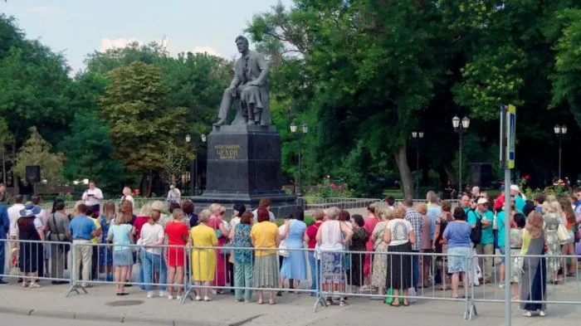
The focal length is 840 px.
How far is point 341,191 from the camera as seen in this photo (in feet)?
153

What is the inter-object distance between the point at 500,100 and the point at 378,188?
18.8 metres

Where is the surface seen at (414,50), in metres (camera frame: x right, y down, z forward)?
(6.50, -5.91, 44.12)

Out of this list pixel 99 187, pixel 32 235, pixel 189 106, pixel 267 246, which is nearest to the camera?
pixel 267 246

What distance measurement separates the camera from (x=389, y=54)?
44312 mm

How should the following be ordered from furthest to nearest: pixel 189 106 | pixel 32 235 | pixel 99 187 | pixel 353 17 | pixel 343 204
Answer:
pixel 189 106
pixel 99 187
pixel 353 17
pixel 343 204
pixel 32 235

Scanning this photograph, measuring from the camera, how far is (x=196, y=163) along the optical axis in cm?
7356

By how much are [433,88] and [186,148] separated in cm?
2670

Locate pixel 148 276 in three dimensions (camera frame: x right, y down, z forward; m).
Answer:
(-2.65, 2.12, 15.69)

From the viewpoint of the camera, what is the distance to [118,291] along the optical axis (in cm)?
1602

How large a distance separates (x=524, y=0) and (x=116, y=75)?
35.2 m

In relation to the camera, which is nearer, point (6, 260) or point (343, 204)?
point (6, 260)

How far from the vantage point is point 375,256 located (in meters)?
14.4

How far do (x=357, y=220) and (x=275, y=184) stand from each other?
11075mm

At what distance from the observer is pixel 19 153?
2077 inches

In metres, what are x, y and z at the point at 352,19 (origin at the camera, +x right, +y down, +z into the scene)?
(3.46, -8.03, 47.09)

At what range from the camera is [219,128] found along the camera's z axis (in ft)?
85.3

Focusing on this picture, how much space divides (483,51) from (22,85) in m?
31.4

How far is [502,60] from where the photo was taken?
4272cm

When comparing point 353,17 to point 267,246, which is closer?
point 267,246

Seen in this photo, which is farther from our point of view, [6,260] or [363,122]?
[363,122]

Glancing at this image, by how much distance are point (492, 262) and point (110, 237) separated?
7569mm

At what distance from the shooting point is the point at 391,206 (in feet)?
51.2
